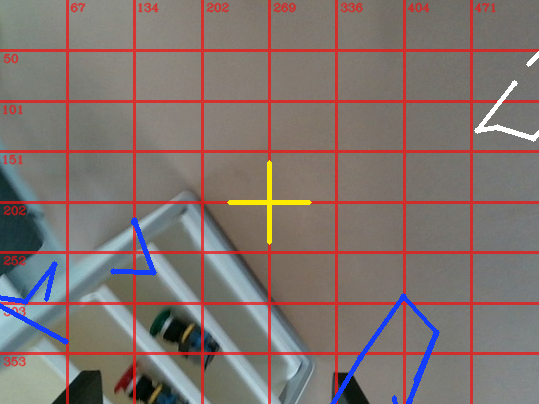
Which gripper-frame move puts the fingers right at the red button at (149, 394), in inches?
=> 3.5 left / 4.6 down / 9.5 forward
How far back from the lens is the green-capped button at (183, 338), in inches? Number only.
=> 17.1
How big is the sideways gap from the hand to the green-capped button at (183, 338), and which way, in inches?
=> 2.2 left
